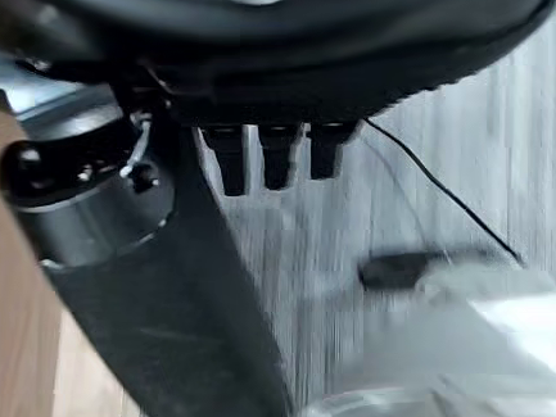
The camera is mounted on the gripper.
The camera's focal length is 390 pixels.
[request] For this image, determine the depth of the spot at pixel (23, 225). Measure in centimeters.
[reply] 6.0 centimeters
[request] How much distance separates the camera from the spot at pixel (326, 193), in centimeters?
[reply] 63.8 centimeters
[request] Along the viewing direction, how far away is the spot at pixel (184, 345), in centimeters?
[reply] 7.7 centimeters
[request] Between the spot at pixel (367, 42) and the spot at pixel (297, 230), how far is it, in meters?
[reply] 0.581 meters
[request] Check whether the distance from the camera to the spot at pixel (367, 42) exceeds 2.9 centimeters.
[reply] Yes
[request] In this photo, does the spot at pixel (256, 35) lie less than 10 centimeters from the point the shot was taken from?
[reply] Yes
